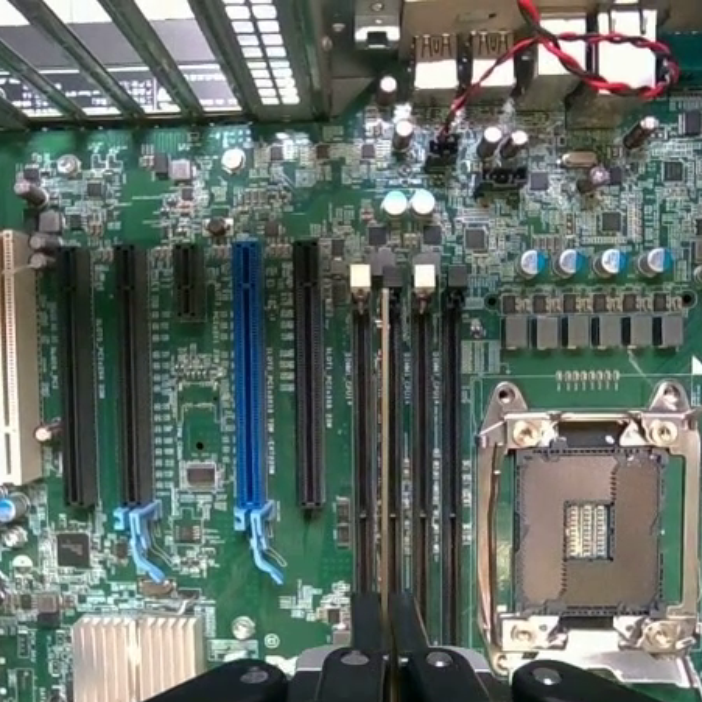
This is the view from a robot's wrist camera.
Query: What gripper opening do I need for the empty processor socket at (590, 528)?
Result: About 1.9 inches
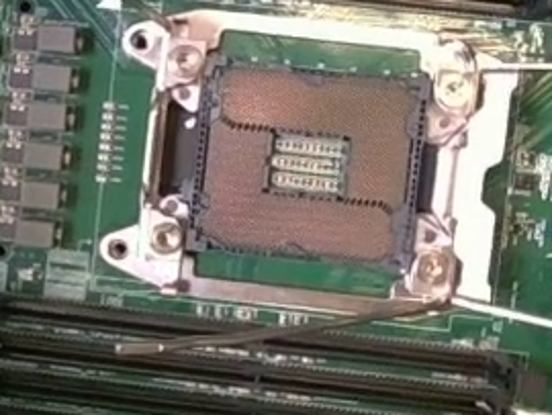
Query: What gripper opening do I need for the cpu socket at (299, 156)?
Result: About 2.3 inches
